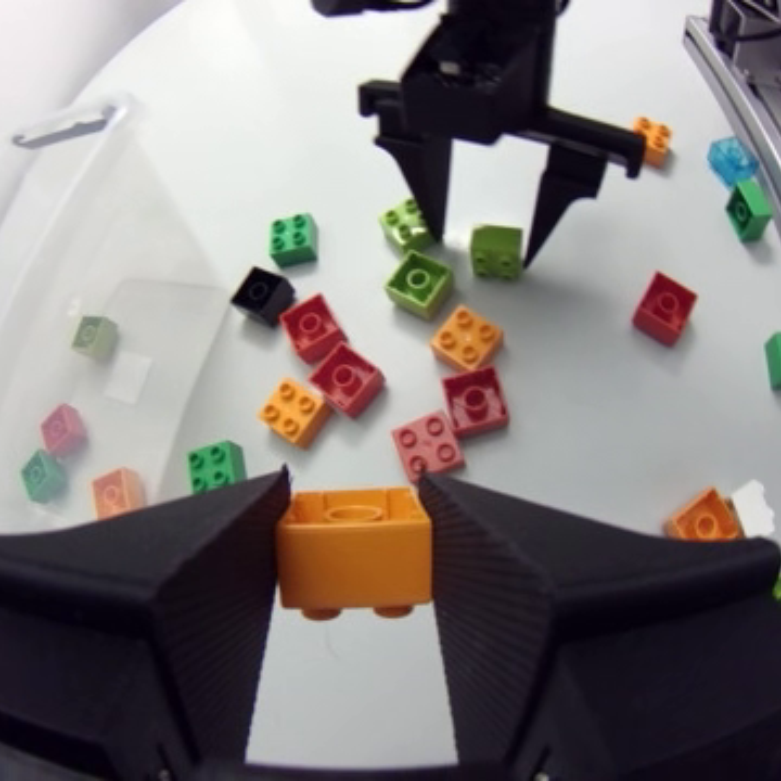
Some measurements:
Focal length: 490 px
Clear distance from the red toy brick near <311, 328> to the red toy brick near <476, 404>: 7.1 centimeters
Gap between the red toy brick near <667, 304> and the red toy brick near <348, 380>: 15.5 centimeters
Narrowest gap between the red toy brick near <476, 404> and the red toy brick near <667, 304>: 9.2 centimeters
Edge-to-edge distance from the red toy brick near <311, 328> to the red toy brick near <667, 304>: 17.9 centimeters
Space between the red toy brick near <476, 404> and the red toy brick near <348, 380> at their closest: 3.7 centimeters
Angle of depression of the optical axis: 67°
